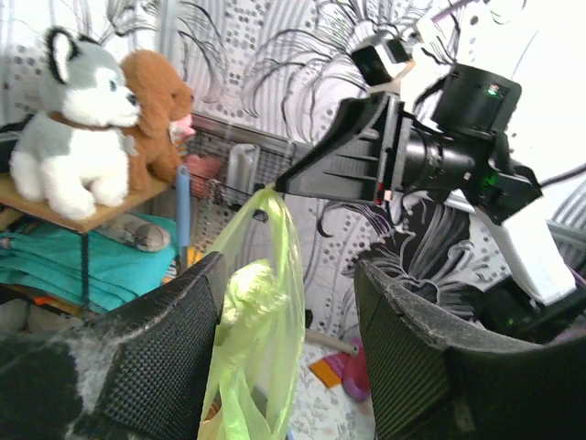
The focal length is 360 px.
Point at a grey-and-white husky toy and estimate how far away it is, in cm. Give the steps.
Pixel: (70, 159)
Edge pixels: (58, 213), (105, 50)
Span in pixels = sqrt((105 - 58)^2 + (213 - 50)^2) = 170 px
Physical span: about 23.0 cm
Distance from the camera = focal length * physical span / span in pixels = 360 * 23.0 / 170 = 48.7 cm
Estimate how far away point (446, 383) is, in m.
0.060
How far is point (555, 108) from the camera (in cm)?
66.3
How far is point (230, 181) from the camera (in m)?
0.758
